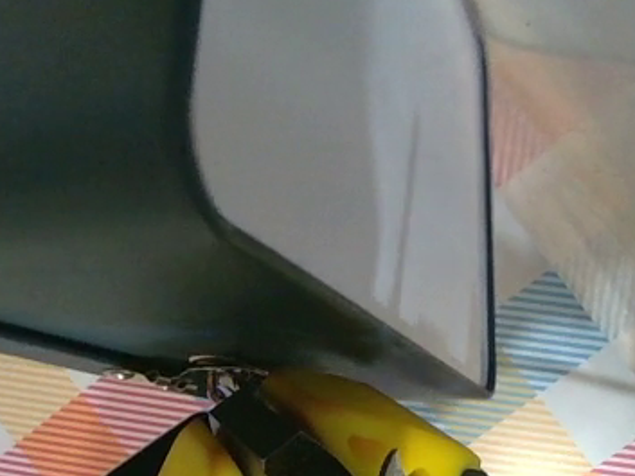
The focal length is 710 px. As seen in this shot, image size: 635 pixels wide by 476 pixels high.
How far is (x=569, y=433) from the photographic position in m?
0.636

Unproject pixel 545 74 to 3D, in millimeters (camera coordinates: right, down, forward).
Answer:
(70, -50, 212)

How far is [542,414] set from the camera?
639mm

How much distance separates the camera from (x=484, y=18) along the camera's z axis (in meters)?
0.231

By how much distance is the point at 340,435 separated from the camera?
4.89 inches

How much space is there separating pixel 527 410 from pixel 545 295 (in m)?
0.109

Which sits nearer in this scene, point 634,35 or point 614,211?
point 634,35

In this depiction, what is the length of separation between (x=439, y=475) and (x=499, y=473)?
0.568 metres

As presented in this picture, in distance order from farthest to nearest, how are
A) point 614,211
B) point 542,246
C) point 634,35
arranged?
1. point 542,246
2. point 614,211
3. point 634,35

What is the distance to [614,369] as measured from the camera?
627 millimetres

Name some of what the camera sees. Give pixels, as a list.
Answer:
- padlock (268, 444)
- key (380, 475)

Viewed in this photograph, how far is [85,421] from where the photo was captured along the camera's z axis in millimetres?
691

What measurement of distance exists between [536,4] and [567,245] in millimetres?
256

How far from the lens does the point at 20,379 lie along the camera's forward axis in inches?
27.58

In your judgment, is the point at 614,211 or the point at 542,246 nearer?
the point at 614,211

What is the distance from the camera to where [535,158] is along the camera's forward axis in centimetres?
31.6

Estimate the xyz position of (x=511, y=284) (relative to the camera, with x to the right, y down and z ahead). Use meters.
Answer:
(0.178, 0.043, 0.638)
